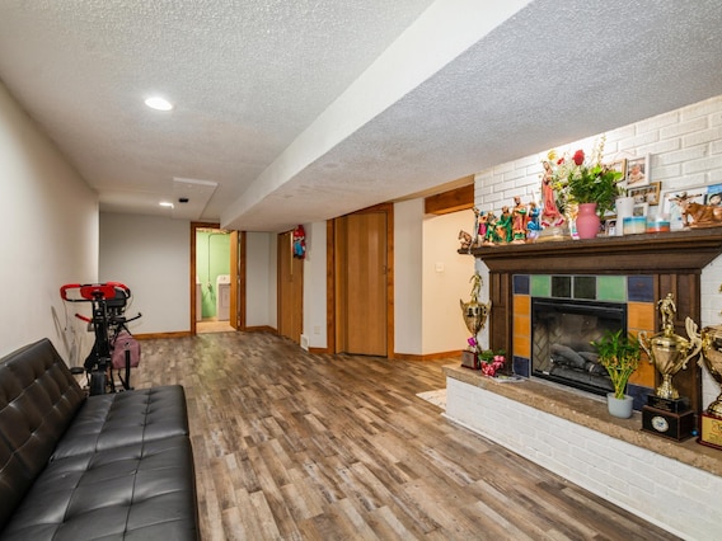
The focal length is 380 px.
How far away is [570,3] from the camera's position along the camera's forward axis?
1.08m

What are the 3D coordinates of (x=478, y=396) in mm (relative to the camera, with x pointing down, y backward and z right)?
(974, -2915, 907)

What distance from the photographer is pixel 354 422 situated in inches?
122

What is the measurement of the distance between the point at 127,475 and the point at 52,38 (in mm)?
1880

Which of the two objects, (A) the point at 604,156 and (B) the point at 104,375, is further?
(B) the point at 104,375

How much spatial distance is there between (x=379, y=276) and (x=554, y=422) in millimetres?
3347

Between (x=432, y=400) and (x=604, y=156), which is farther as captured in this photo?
(x=432, y=400)

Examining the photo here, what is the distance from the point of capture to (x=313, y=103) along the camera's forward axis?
2.30 meters

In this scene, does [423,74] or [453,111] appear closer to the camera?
[423,74]

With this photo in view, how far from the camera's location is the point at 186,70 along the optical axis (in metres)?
1.92

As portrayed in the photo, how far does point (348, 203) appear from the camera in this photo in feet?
14.0

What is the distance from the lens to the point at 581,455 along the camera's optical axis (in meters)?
2.21

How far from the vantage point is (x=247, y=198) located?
15.3ft

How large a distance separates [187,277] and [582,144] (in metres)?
6.76

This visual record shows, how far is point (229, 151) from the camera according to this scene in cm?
321

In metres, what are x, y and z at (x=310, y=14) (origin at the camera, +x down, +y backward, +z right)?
(-0.99, -1.47, -0.19)

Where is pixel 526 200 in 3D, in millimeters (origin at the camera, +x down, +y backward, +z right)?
(-532, -2846, 1251)

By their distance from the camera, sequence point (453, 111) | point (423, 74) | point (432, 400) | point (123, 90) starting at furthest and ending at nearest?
point (432, 400) > point (123, 90) > point (453, 111) > point (423, 74)

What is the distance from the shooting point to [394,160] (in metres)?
2.63

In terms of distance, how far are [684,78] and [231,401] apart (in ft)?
12.5

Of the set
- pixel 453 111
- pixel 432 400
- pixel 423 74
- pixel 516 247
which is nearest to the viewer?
pixel 423 74

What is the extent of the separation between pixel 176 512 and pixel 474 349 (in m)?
2.45

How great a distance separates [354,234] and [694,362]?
13.9 ft
